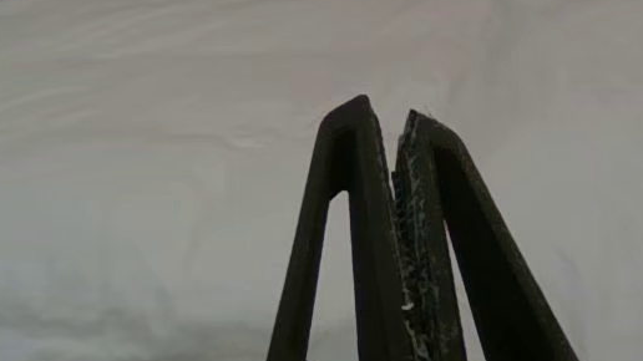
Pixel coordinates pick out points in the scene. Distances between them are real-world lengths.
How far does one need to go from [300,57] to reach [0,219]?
1.449 ft

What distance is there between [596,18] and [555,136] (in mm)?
252

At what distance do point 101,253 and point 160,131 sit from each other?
201mm

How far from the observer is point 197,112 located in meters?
0.925

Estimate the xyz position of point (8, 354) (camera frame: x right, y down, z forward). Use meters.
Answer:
(-0.282, 0.156, 0.724)

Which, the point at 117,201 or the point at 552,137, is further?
the point at 117,201

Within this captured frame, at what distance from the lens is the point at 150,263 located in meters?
0.699

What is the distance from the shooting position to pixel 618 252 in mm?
515

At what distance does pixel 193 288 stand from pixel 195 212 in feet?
0.282

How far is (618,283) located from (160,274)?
1.231 ft

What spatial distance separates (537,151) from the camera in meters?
0.596

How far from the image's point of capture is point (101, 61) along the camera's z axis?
1.164m

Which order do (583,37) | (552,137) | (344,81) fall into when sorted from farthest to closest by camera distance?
(344,81) → (583,37) → (552,137)

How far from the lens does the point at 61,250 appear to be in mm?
739

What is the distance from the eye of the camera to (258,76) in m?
1.008

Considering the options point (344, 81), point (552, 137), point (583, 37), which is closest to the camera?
point (552, 137)

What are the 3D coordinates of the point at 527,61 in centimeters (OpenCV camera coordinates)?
(19.7, -11.4, 76.2)

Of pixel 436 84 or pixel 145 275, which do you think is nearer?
pixel 145 275

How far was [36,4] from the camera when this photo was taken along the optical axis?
61.98 inches

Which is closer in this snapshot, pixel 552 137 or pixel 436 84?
pixel 552 137

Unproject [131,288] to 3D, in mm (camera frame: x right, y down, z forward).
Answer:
(-164, 92, 692)

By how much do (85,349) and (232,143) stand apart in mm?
256

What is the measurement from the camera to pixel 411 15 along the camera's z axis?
45.55 inches
